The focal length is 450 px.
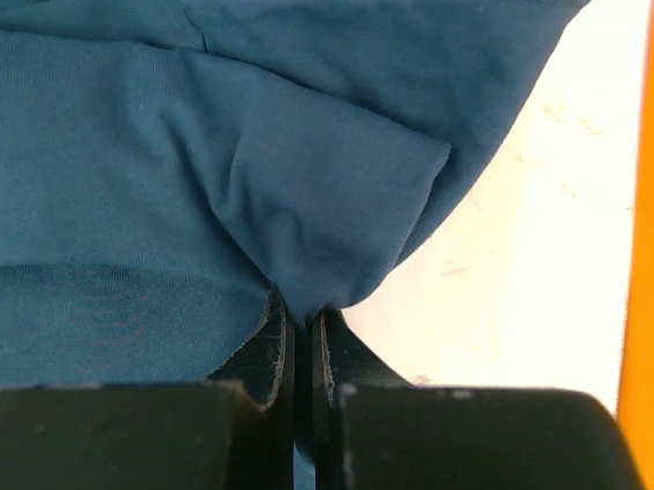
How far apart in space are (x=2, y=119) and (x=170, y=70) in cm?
4.7

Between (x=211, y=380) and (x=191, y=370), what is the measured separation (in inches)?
2.73

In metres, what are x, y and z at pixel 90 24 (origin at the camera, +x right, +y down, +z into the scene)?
(-0.067, -0.063, 0.123)

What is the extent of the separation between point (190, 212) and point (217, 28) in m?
0.054

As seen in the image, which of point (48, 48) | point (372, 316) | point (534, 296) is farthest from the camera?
point (534, 296)

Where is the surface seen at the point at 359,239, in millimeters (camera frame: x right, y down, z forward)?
(9, -2, 128)

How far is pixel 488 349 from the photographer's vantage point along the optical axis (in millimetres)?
197

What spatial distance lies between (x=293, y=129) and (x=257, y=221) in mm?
28

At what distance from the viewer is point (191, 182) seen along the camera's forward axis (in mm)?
133

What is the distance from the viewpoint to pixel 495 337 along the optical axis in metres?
0.197

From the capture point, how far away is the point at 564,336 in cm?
21.1

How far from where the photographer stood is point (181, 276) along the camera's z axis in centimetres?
13.8

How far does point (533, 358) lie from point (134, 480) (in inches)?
8.27

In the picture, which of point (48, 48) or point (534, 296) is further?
point (534, 296)

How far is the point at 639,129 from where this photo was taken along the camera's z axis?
20.6 cm

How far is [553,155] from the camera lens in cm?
19.2

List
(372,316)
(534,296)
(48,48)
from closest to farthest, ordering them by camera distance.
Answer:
(48,48) < (372,316) < (534,296)

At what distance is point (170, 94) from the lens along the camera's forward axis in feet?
0.419

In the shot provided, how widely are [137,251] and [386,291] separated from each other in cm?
9.2

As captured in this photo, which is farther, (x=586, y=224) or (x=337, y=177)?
(x=586, y=224)

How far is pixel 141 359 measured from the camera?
137mm

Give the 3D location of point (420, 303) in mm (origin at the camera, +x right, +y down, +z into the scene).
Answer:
(37, 23, 182)
